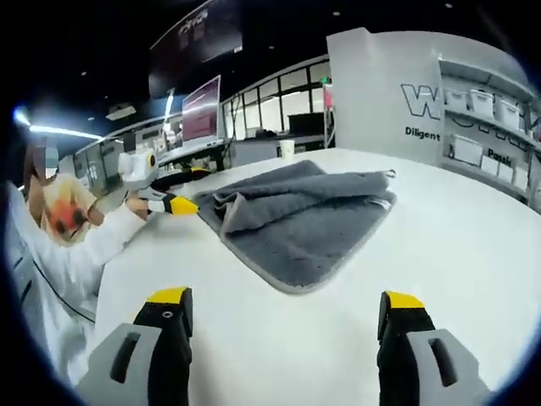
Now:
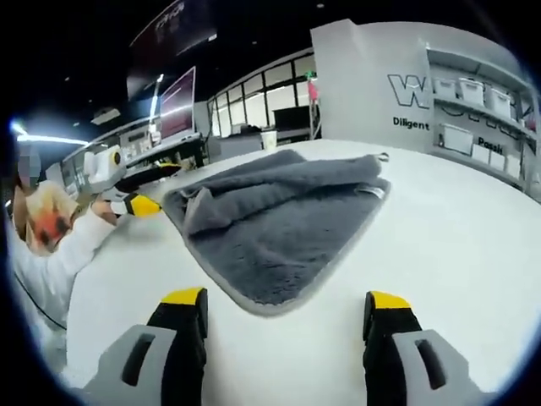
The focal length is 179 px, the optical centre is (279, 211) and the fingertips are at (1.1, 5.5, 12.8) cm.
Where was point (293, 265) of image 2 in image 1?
[315, 259]
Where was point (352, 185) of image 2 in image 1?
[363, 197]
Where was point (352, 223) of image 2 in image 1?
[362, 229]
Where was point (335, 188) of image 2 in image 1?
[348, 198]
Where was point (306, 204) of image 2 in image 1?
[323, 211]
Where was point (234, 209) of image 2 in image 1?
[266, 213]
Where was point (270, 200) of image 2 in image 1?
[295, 207]
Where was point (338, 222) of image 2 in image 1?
[350, 228]
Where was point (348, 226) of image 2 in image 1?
[358, 231]
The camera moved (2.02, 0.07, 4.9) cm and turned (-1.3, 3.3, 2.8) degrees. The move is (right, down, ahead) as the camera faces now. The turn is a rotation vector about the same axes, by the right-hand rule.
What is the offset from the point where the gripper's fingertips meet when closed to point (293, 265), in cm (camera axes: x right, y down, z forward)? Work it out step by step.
In image 1: (315, 259)
Lens distortion: too large to triangulate
Depth by eye ≈ 15.3 cm
Right of the camera ≈ 1.2 cm
Down from the camera ≈ 4.8 cm
Offset = (right, down, depth) - fingertips = (1.2, 4.8, 15.3) - (1.1, 5.5, 12.8) = (0.1, -0.7, 2.5) cm
Between the fingers? no
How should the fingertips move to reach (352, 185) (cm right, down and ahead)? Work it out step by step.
In image 1: (363, 197)
Lens distortion: small
Without the rotation = (363, 197) rotated by (1.3, -3.3, -2.8) degrees = (350, 190)
Shift in y = 190 - 185 = 5 px, too small to triangulate
Depth by eye ≈ 28.7 cm
Right of the camera ≈ 12.5 cm
Down from the camera ≈ -4.4 cm
Offset = (right, down, depth) - fingertips = (12.5, -4.4, 28.7) - (1.1, 5.5, 12.8) = (11.4, -9.9, 15.9) cm
Between the fingers? no
